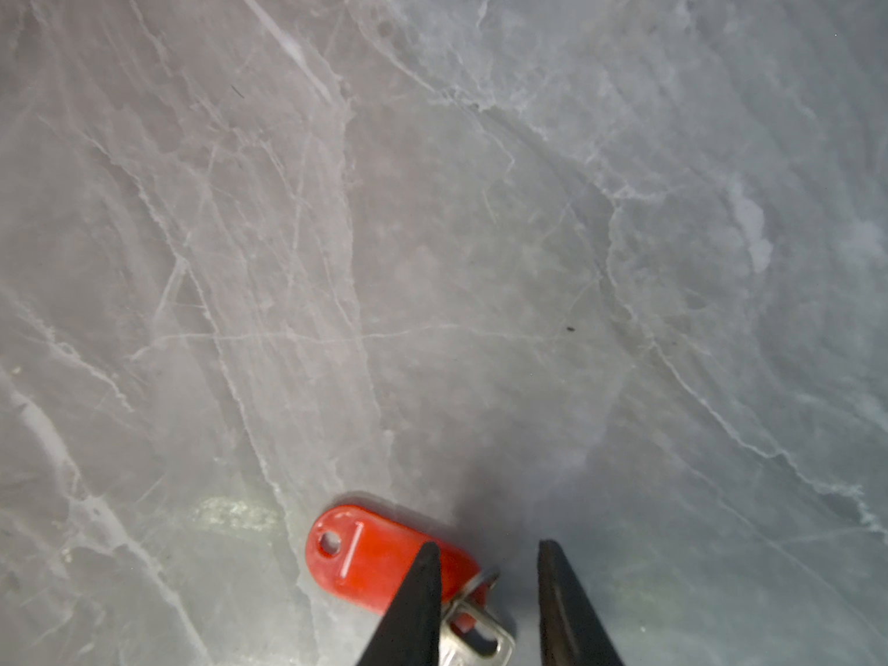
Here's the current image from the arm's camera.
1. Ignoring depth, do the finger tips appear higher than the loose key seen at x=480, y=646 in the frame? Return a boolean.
true
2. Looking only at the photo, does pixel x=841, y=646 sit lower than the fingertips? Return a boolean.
true
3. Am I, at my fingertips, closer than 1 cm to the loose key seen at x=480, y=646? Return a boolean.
false
